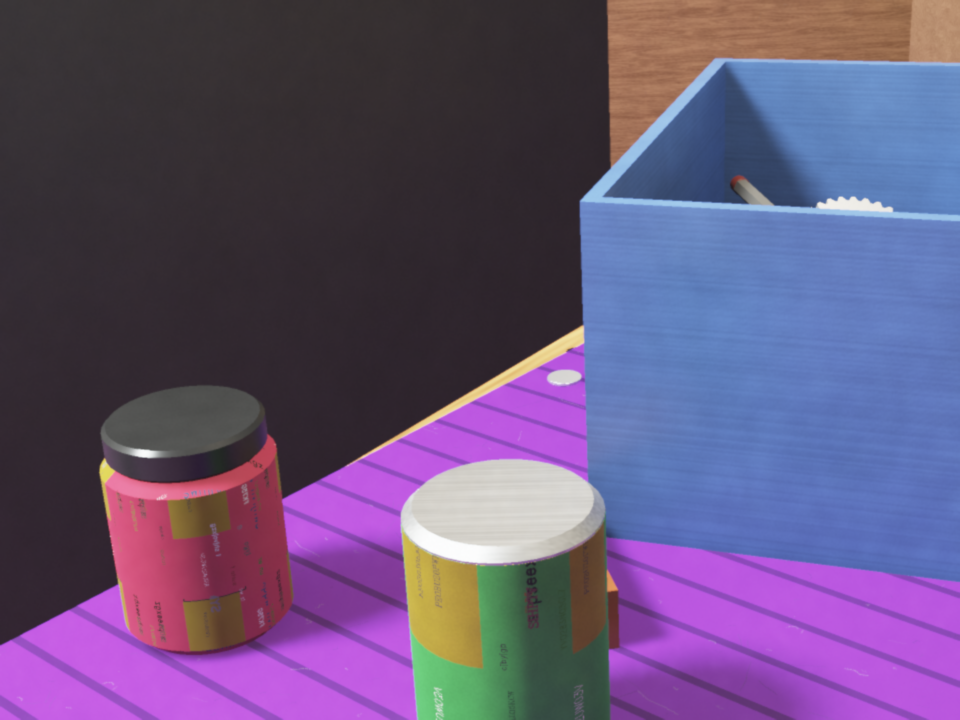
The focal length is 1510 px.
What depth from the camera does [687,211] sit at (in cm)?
65.9

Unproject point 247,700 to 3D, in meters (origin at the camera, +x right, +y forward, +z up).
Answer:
(-0.097, 0.629, -0.142)

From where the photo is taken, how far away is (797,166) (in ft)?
3.060

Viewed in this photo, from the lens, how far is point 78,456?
100.3cm

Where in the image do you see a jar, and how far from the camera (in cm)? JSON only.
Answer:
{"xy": [196, 519], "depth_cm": 63.0}

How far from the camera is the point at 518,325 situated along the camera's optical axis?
1.395m

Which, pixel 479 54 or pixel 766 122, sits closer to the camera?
pixel 766 122

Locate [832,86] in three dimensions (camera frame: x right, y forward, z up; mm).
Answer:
(211, 907, 164)

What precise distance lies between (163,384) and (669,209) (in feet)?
1.643

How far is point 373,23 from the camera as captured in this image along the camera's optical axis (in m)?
1.154

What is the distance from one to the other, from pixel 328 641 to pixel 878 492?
10.01 inches

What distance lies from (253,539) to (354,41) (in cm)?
58.6

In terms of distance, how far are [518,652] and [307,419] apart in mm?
673

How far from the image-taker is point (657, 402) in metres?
0.700

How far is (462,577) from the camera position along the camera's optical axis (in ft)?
1.704

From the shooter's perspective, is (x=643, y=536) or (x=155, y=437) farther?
(x=643, y=536)

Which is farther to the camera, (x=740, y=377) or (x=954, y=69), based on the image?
(x=954, y=69)

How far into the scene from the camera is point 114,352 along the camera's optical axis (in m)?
1.010
